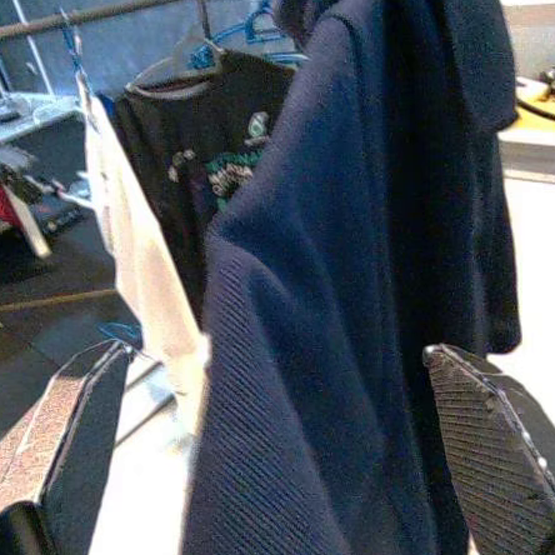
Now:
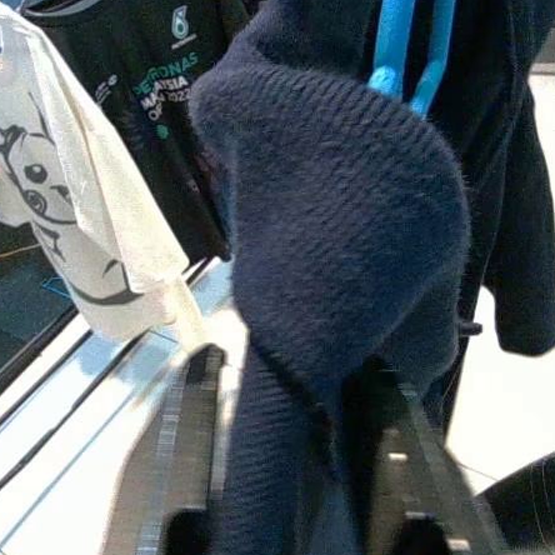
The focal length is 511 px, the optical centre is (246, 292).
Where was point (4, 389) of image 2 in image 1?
hidden
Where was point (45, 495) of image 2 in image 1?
hidden
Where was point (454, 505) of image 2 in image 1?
on the gripper
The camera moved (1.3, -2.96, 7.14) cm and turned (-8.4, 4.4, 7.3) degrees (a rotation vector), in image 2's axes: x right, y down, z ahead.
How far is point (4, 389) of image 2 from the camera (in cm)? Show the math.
In image 1: hidden, so can't triangulate
Estimated depth ~ 113.2 cm
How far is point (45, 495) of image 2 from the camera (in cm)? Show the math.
In image 1: hidden, so can't triangulate
Estimated depth ~ 96.1 cm
